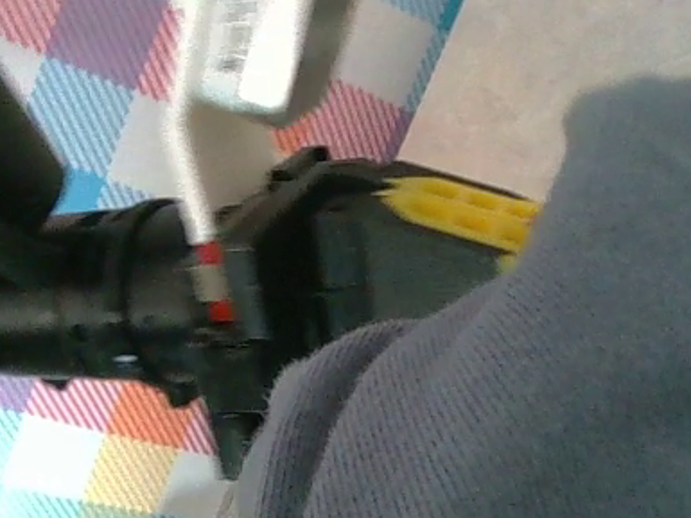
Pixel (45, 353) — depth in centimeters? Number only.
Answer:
20.7
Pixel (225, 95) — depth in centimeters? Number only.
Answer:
16.6
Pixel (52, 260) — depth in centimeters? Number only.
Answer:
20.1
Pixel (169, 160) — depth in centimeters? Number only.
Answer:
67.3
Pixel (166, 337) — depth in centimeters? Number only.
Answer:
19.3
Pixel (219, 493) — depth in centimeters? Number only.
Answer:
78.4
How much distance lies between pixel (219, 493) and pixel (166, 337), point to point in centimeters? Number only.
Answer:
64.8
